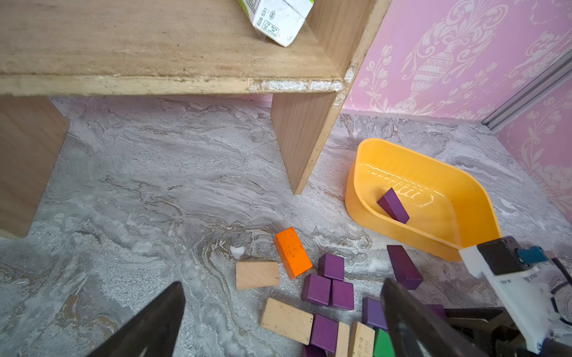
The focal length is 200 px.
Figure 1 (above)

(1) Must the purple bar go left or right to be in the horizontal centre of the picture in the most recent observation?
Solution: left
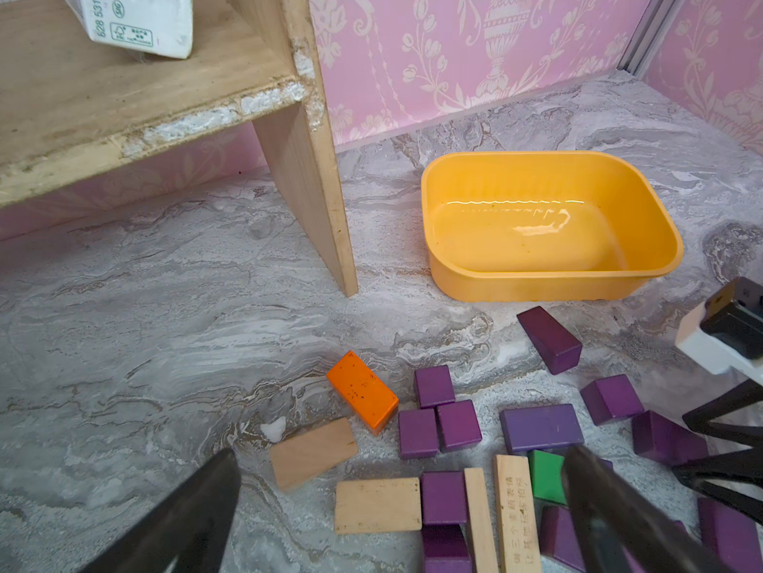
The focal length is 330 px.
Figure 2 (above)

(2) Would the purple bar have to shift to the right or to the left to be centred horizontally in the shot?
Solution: left
